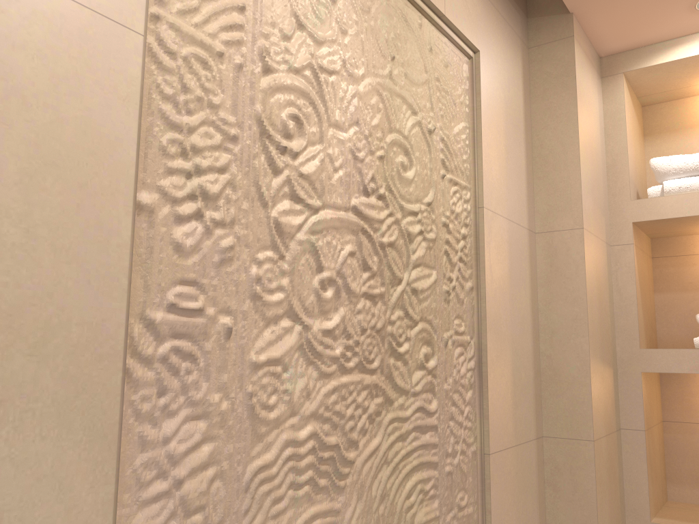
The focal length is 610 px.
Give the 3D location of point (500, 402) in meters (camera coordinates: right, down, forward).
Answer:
(0.40, 0.37, 1.61)

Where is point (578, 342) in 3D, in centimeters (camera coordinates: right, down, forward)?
(70, 25, 184)

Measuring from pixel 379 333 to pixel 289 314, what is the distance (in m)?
0.27

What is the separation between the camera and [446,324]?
4.73ft

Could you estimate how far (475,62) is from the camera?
1689mm

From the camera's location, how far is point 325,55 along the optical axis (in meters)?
1.12

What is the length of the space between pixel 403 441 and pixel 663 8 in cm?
165

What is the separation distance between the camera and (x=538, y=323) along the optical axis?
192 centimetres

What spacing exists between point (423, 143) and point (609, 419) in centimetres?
116

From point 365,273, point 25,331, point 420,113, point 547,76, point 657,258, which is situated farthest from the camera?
point 657,258

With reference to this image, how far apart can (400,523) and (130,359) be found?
2.37 ft

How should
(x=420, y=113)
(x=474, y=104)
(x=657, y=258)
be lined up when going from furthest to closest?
(x=657, y=258) > (x=474, y=104) > (x=420, y=113)

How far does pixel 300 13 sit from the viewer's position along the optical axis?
1.07m

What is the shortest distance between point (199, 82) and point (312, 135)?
26 centimetres

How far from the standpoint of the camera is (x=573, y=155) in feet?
6.32

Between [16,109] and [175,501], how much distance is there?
50 cm

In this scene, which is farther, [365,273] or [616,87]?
[616,87]

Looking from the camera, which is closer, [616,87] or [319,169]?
[319,169]

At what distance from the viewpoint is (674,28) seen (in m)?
2.08

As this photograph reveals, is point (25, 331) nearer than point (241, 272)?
Yes

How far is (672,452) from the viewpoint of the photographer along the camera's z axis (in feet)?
7.58

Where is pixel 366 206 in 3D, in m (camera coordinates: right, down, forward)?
(0.03, -0.11, 1.20)

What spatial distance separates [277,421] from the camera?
3.07 feet
